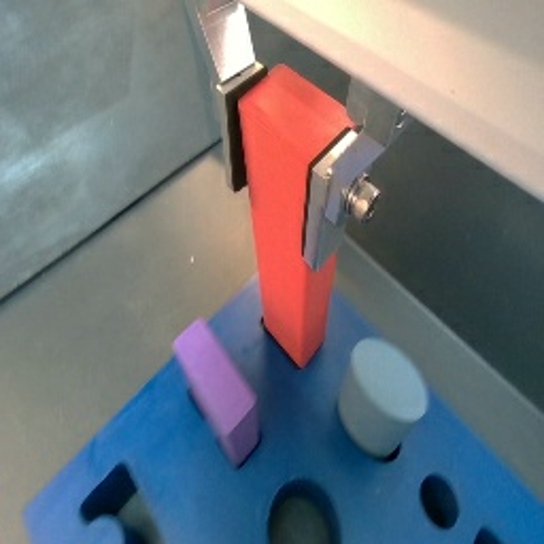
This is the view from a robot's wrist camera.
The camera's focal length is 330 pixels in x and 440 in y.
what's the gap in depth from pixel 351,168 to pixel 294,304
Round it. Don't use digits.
seven centimetres
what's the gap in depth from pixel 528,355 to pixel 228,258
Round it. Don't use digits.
eight centimetres
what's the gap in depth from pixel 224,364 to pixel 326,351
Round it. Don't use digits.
six centimetres
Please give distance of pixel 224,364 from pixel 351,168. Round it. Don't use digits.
eleven centimetres
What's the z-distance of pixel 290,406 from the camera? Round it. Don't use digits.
twenty-two centimetres
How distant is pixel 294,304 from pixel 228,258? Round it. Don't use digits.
eighteen centimetres
